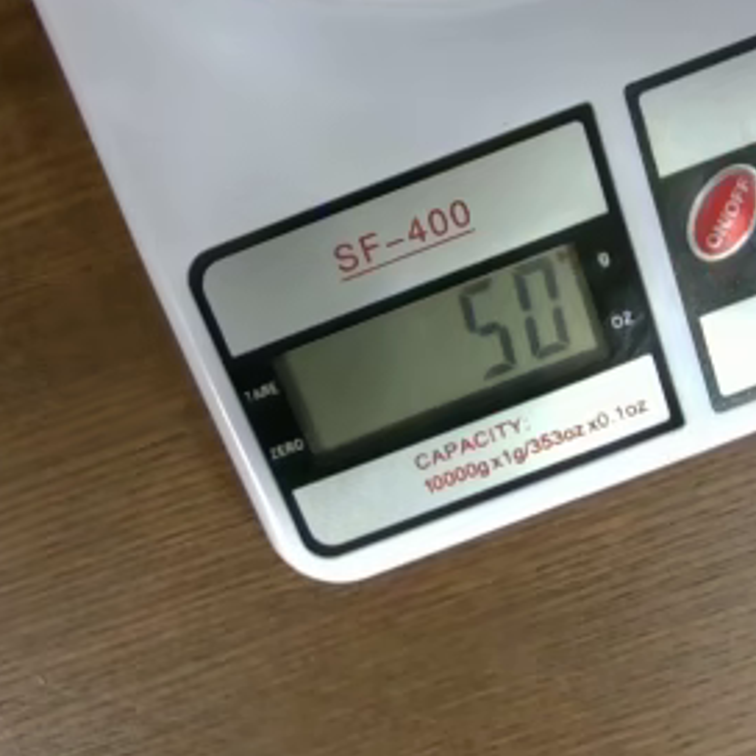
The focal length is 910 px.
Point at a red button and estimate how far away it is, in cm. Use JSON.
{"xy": [726, 207], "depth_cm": 14.7}
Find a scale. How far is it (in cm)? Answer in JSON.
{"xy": [585, 184], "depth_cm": 14.5}
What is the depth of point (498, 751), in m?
0.18
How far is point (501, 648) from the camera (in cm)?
17.8
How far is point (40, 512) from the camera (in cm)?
17.3
